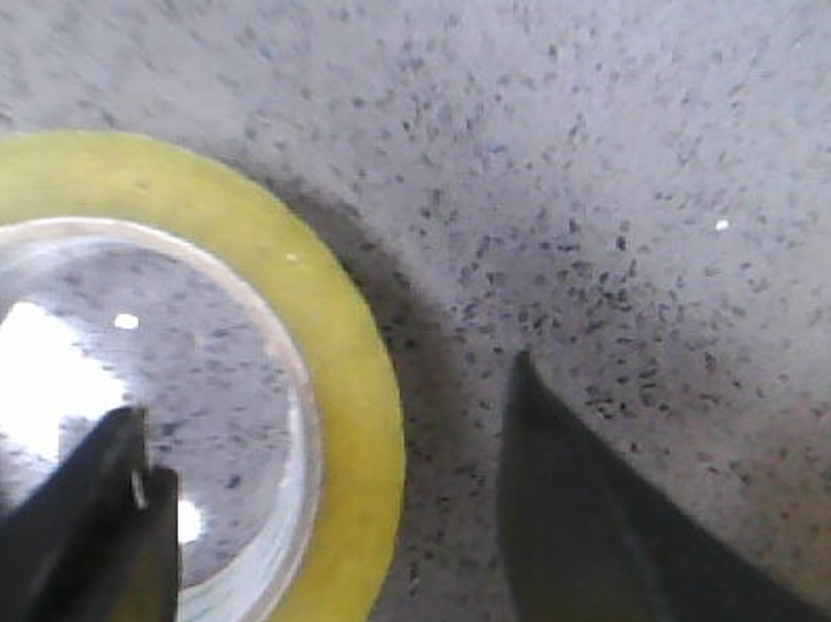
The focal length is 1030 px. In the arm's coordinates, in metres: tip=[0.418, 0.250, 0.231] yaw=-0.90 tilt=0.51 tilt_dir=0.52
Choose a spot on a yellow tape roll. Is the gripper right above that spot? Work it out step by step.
Yellow tape roll: pixel (72, 174)
Going straight down, the gripper lands at: (310, 433)
Offset right in the image ~ -0.040 m
Offset up in the image ~ 0.043 m
Image right, in the arm's axes = (cos(yaw), sin(yaw)) = (cos(-0.90), sin(-0.90)) = (0.622, -0.783)
Image up, in the arm's axes = (-sin(yaw), cos(yaw)) = (0.783, 0.622)
Move = offset right * image right + offset up * image up = -0.040 * (0.622, -0.783) + 0.043 * (0.783, 0.622) = (0.009, 0.058) m
Target = tip + move = (0.418, 0.250) + (0.009, 0.058) = (0.427, 0.308) m
Length of the move = sqrt(0.009**2 + 0.058**2) = 0.059 m
Lined up (within 0.02 m)? 0.059 >= 0.02, so no
